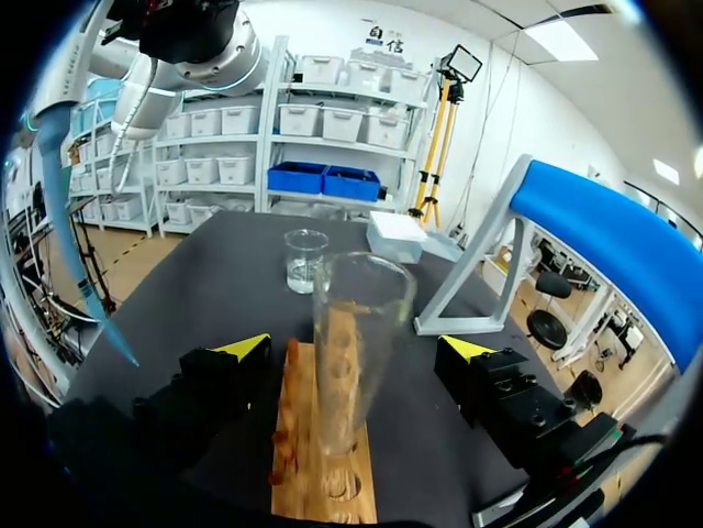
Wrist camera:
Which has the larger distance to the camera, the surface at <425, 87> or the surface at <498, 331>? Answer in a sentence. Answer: The surface at <425, 87> is further.
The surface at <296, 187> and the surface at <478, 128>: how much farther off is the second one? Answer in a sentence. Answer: The gap is 0.33 metres.
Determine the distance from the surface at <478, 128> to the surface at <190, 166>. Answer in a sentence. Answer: That's roughly 2.82 metres.
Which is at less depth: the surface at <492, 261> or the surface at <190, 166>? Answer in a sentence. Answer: The surface at <190, 166> is in front.
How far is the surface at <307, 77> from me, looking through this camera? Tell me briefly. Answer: Around 1.27 metres.
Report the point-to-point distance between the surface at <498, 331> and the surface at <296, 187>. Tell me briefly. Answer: Approximately 1.60 metres.
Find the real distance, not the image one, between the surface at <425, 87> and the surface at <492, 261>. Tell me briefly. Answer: Approximately 1.63 metres.
